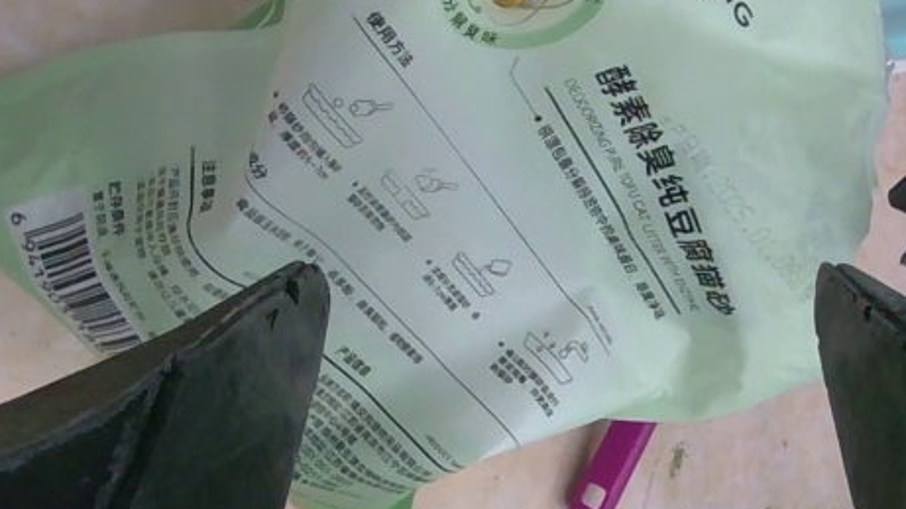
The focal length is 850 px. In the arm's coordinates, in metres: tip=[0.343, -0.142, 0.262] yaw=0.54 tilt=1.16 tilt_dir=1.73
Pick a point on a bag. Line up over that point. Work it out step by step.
Bag: at (547, 77)
Spot straight below the gripper: (160, 295)
Offset right in the image ~ 0.058 m
Offset up in the image ~ 0.063 m
Image right, in the arm's axes = (cos(yaw), sin(yaw)) = (cos(0.54), sin(0.54)) = (0.858, 0.514)
Image up, in the arm's axes = (-sin(yaw), cos(yaw)) = (-0.514, 0.858)
Move = offset right * image right + offset up * image up = 0.058 * (0.858, 0.514) + 0.063 * (-0.514, 0.858) = (0.017, 0.084) m
Goal = tip + move = (0.343, -0.142) + (0.017, 0.084) = (0.360, -0.058) m
Length of the move = sqrt(0.017**2 + 0.084**2) = 0.086 m
Lined up to begin with (within 0.02 m)? 0.086 >= 0.02, so no
